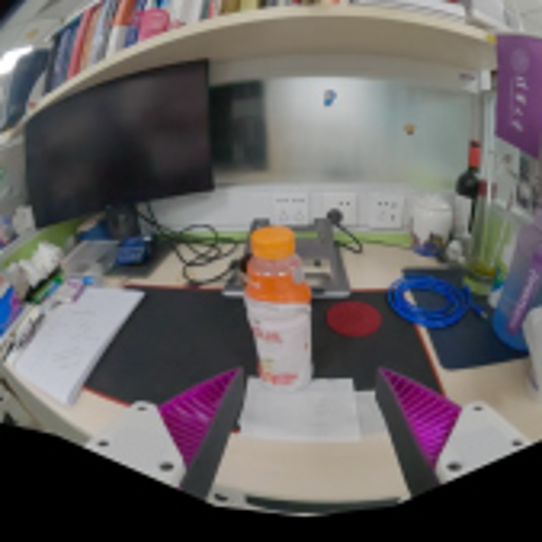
> How far away from the viewer does the spot at (347, 280) sit?
52.5 cm
> What is the range offset of the spot at (335, 88) behind the spot at (306, 421)?
25.1 cm
> what depth is the spot at (354, 210) at
63.0 cm
> Tell me the distance from the camera to the spot at (94, 389).
32.2 cm
> Looking at this photo, would you say the spot at (453, 261) is nearer to the camera than the spot at (431, 440)?
No
